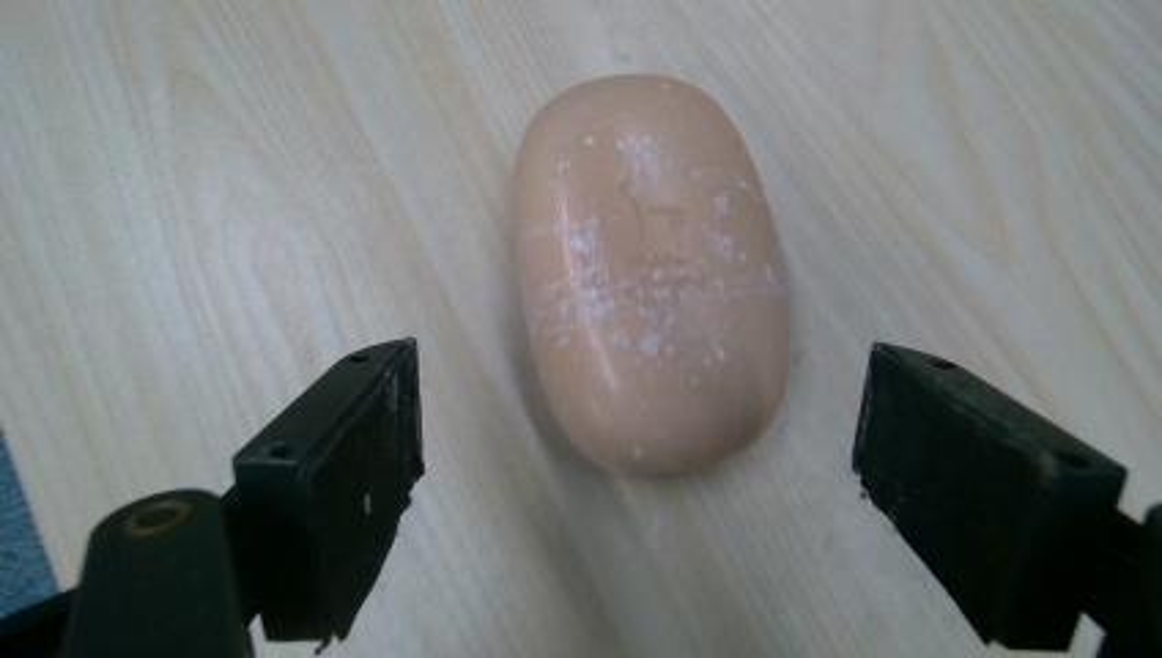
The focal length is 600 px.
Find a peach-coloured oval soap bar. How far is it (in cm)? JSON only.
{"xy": [648, 250], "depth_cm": 12.1}
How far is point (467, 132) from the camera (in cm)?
15.5
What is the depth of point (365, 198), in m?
0.151
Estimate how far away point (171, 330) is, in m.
0.144
